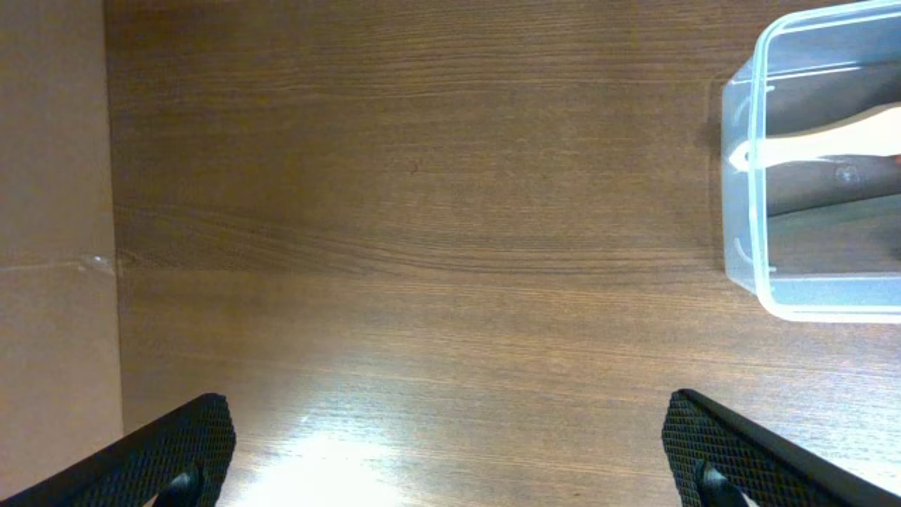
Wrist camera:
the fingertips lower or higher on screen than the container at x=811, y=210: Lower.
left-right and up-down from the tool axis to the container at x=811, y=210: Right 28 centimetres / down 5 centimetres.
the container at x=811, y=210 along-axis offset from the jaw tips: 27 centimetres.
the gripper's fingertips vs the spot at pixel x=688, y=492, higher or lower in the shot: Higher.
